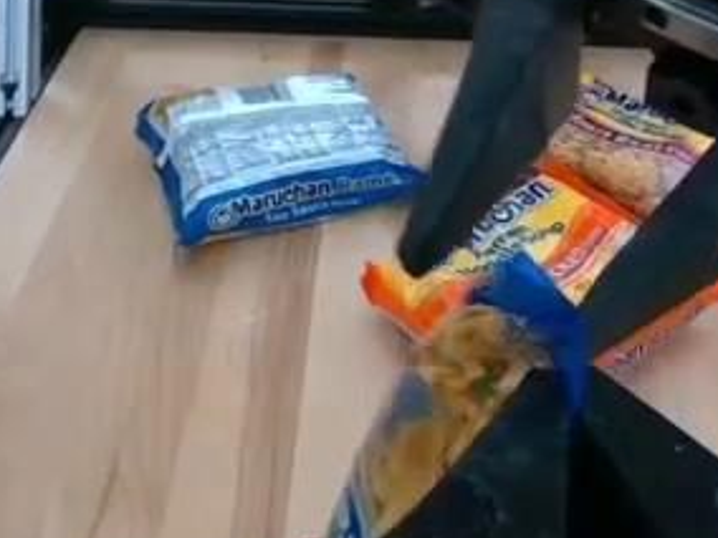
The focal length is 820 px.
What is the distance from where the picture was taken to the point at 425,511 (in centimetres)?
6.7

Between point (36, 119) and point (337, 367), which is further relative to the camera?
point (36, 119)

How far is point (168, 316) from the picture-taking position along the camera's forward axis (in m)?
0.397

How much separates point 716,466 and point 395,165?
378 mm

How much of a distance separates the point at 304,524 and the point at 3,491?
0.380ft

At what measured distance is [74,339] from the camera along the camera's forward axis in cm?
38.9

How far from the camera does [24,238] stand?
1.439 feet

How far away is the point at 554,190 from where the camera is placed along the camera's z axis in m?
0.410

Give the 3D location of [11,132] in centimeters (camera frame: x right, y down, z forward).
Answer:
(-19.7, -7.9, 50.3)

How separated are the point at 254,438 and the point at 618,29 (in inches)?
9.15

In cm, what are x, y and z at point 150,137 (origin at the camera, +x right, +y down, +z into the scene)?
(-11.2, -7.2, 47.0)

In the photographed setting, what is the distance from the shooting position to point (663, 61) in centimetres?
18.2

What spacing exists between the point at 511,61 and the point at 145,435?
0.251m

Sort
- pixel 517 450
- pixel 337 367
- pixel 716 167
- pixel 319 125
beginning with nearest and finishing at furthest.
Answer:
pixel 517 450 → pixel 716 167 → pixel 337 367 → pixel 319 125

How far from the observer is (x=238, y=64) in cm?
55.5

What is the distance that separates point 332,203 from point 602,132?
15.3 cm

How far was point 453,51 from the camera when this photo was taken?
56.7 cm

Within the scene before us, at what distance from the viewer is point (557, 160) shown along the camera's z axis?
16.89 inches

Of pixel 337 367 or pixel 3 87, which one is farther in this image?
pixel 3 87

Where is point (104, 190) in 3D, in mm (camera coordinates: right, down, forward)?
(-134, -42, 464)

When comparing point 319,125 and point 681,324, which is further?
point 319,125

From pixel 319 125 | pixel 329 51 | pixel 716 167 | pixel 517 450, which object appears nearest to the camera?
pixel 517 450
